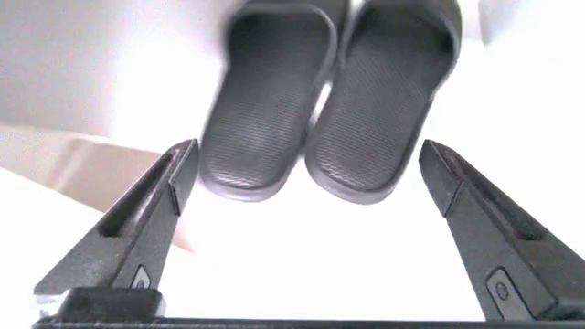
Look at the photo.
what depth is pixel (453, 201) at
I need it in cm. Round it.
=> ~10 centimetres
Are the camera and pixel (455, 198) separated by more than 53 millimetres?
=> yes
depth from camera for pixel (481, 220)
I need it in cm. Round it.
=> ~9 centimetres
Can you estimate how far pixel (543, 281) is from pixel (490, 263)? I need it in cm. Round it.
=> ~2 centimetres
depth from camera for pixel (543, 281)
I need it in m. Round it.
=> ~0.07 metres
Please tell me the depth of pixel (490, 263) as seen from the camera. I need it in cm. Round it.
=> ~9 centimetres
